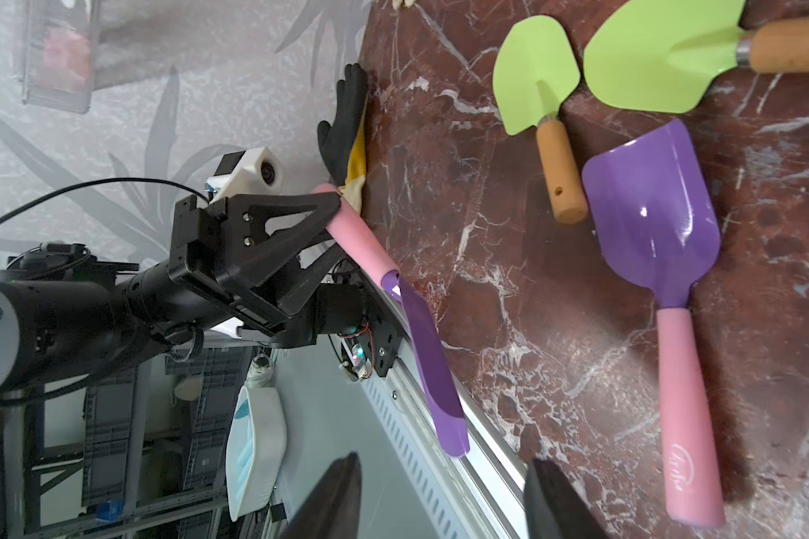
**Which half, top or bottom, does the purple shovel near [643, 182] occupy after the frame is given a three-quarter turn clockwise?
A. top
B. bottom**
A.

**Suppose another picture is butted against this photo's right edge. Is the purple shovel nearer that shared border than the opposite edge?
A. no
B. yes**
B.

